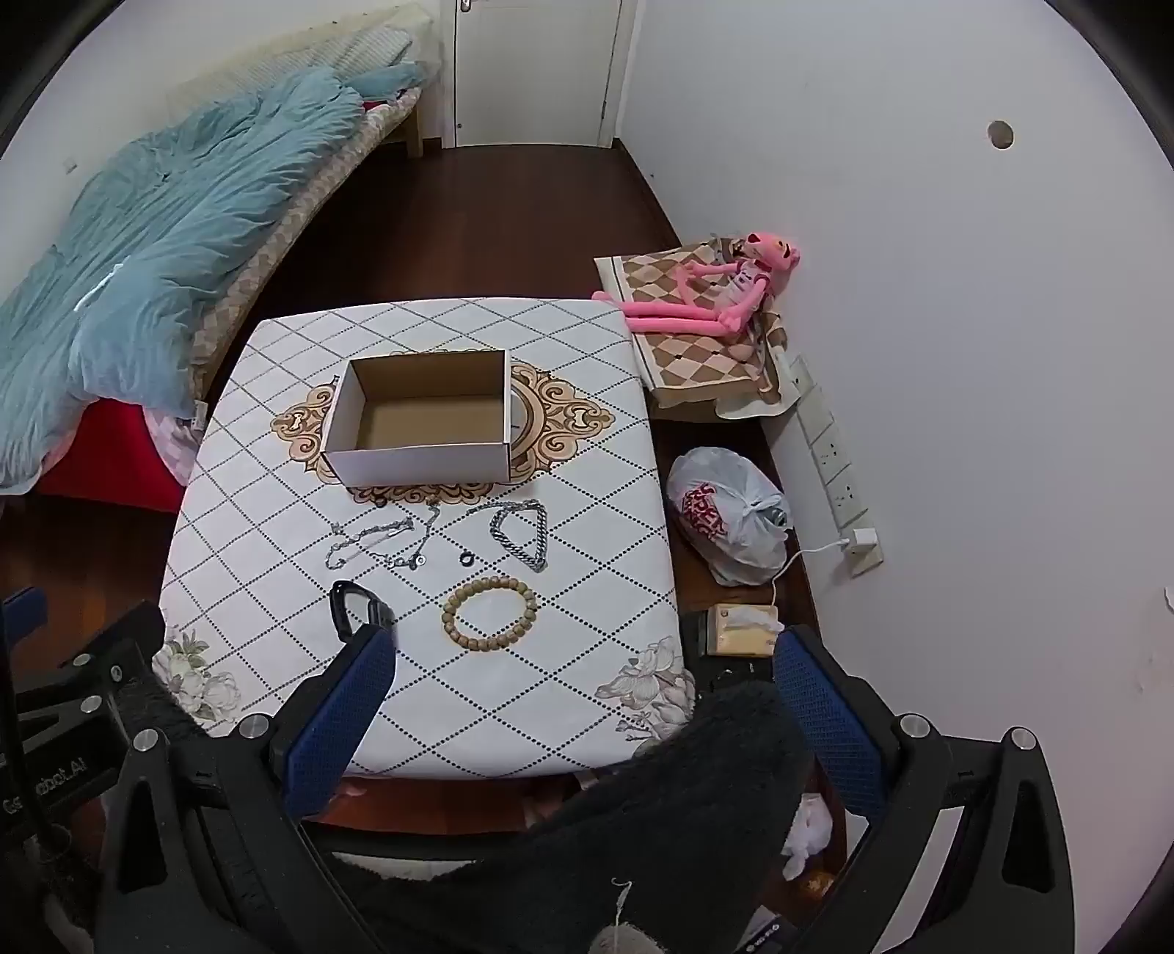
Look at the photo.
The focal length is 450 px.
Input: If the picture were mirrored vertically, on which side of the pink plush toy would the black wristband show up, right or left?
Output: left
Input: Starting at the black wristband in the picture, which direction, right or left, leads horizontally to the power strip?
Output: right
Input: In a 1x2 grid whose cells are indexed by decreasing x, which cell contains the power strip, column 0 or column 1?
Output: column 0
